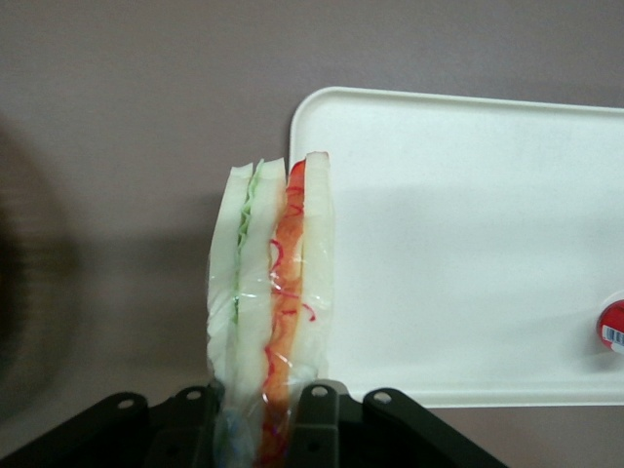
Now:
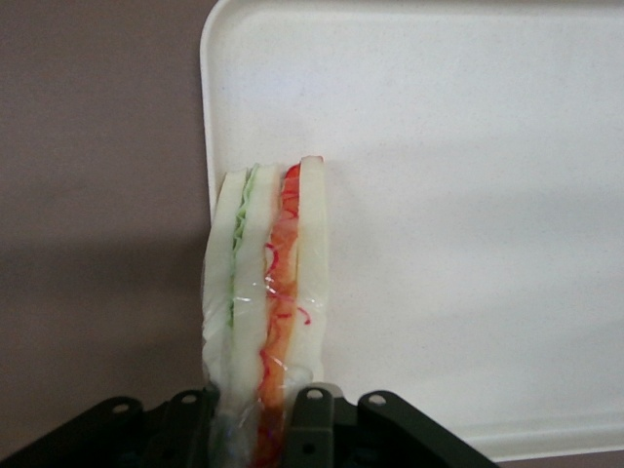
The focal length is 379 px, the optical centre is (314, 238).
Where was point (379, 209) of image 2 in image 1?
[393, 231]
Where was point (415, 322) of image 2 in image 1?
[411, 307]
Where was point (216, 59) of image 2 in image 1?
[299, 130]
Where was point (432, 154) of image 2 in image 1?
[430, 198]
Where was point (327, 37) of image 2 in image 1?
[369, 120]
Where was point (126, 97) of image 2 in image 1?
[239, 149]
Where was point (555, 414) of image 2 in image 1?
[502, 379]
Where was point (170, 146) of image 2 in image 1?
hidden
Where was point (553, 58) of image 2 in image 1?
[513, 141]
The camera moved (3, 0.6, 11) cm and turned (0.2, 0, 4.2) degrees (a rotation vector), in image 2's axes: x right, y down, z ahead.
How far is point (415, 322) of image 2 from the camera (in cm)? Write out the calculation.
In image 1: (411, 307)
Lens distortion: small
Corrected for the turn = (411, 307) rotated by (-0.2, 0, -4.2) degrees = (416, 301)
Disparity in y = 301 - 322 = -21 px
Pixels from centre = 301 - 238 = 63 px
Depth = (focal length * move down - pixels from centre * move ahead) / disparity = (379 * 0.6 - 63 * 11) / (-21) = (227.4 - 693) / (-21) = -465.6 / (-21) = 22.2 cm
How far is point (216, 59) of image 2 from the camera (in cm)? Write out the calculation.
In image 1: (299, 130)
Lens distortion: small
Corrected for the turn = (299, 130) rotated by (-0.2, 0, -4.2) degrees = (291, 133)
Disparity in x = 291 - 216 = 75 px
Pixels from centre = 291 - 314 = -23 px
Depth = (focal length * move right - pixels from centre * move ahead) / disparity = (379 * 3 - (-23) * 11) / 75 = (1137 - (-253)) / 75 = 1390 / 75 = 18.5 cm
